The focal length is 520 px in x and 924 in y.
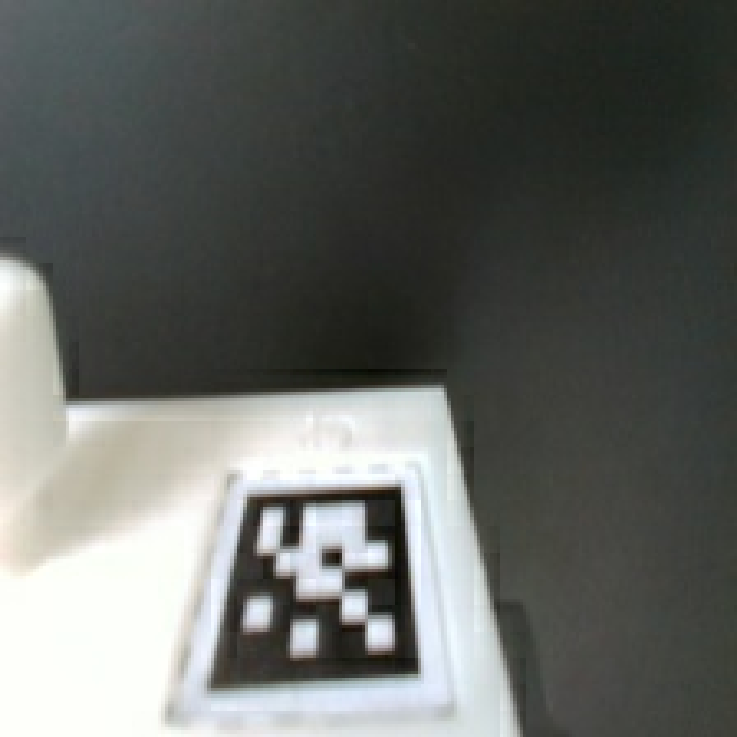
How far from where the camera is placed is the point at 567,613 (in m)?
0.119

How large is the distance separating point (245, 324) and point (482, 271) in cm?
4.8

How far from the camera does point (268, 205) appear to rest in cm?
10.1

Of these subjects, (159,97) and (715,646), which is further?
(715,646)

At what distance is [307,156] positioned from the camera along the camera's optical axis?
99 mm

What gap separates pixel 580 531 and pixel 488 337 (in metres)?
0.034

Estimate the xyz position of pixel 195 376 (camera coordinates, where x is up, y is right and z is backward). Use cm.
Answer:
(-0.2, -3.7, -10.7)

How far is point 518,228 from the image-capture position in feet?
0.338

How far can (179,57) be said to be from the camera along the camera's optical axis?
96 millimetres

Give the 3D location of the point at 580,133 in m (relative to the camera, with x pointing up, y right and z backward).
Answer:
(0.025, 0.040, -0.100)

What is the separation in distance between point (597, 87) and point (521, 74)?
0.014 metres

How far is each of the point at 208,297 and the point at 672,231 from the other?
0.093 m

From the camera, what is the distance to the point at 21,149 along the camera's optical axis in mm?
98

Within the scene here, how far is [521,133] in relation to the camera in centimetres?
10.0

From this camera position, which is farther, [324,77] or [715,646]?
[715,646]

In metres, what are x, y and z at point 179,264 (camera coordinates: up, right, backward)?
(0.011, -0.038, -0.103)

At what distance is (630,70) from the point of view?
0.098 m

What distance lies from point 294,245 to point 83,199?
1.58 inches

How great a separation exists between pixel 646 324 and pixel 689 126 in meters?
0.023

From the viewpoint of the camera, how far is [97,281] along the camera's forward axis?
0.103 meters
